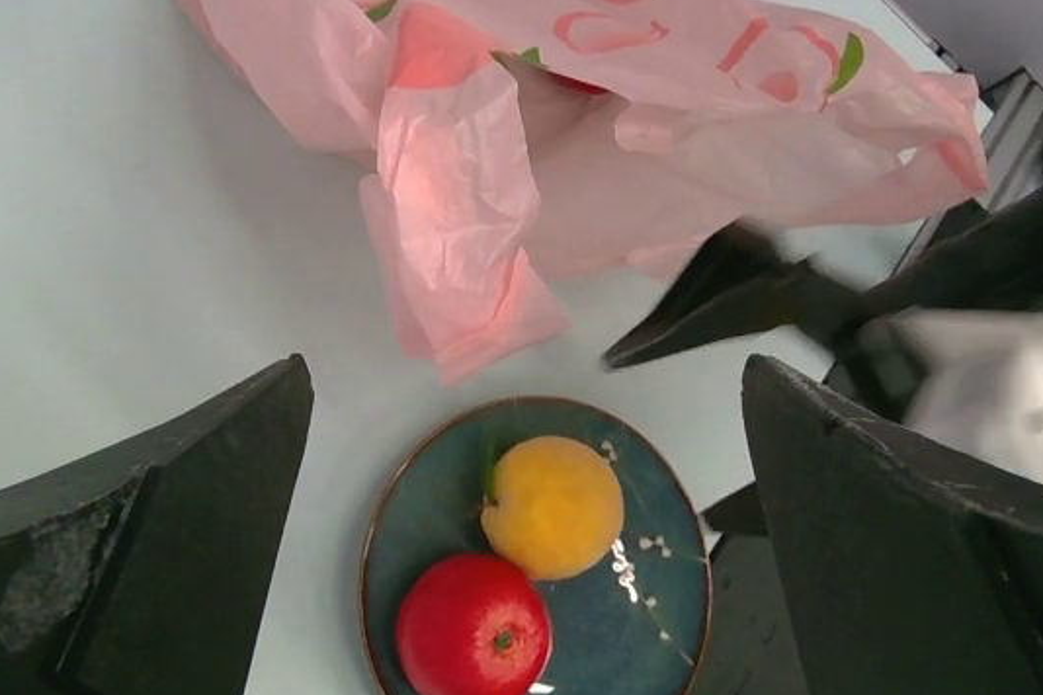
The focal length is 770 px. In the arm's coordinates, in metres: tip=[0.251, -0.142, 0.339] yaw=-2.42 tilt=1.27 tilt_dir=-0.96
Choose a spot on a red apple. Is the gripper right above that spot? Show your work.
Red apple: pixel (475, 623)
Going straight down, the gripper lands at: (347, 499)
Offset right in the image ≈ 0.058 m
Offset up in the image ≈ -0.063 m
Image right, in the arm's axes = (cos(yaw), sin(yaw)) = (cos(-2.42), sin(-2.42)) = (-0.751, -0.661)
Image up, in the arm's axes = (-sin(yaw), cos(yaw)) = (0.661, -0.751)
Move = offset right × image right + offset up × image up = 0.058 × (-0.751, -0.661) + (-0.063) × (0.661, -0.751) = (-0.085, 0.009) m
Goal = tip + move = (0.251, -0.142) + (-0.085, 0.009) = (0.166, -0.133) m
Length of the move = √((-0.085)² + 0.009²) = 0.085 m
Lined up (within 0.02 m)? 0.085 ≥ 0.02, so no
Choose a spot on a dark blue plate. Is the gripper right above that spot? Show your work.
Dark blue plate: pixel (631, 617)
Going straight down, the gripper lands at: (347, 499)
Offset right in the image ≈ 0.174 m
Offset up in the image ≈ -0.068 m
Image right, in the arm's axes = (cos(yaw), sin(yaw)) = (cos(-2.42), sin(-2.42)) = (-0.751, -0.661)
Image up, in the arm's axes = (-sin(yaw), cos(yaw)) = (0.661, -0.751)
Move = offset right × image right + offset up × image up = 0.174 × (-0.751, -0.661) + (-0.068) × (0.661, -0.751) = (-0.176, -0.064) m
Goal = tip + move = (0.251, -0.142) + (-0.176, -0.064) = (0.075, -0.206) m
Length of the move = √((-0.176)² + (-0.064)²) = 0.187 m
Lined up (within 0.02 m)? 0.187 ≥ 0.02, so no
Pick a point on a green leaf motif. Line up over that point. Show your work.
Green leaf motif: pixel (852, 55)
Going straight down, the gripper lands at: (347, 499)
Offset right in the image ≈ 0.229 m
Offset up in the image ≈ 0.214 m
Image right, in the arm's axes = (cos(yaw), sin(yaw)) = (cos(-2.42), sin(-2.42)) = (-0.751, -0.661)
Image up, in the arm's axes = (-sin(yaw), cos(yaw)) = (0.661, -0.751)
Move = offset right × image right + offset up × image up = 0.229 × (-0.751, -0.661) + 0.214 × (0.661, -0.751) = (-0.031, -0.312) m
Goal = tip + move = (0.251, -0.142) + (-0.031, -0.312) = (0.220, -0.454) m
Length of the move = √((-0.031)² + (-0.312)²) = 0.314 m
Lined up before the move (within 0.02 m)? 0.314 ≥ 0.02, so no
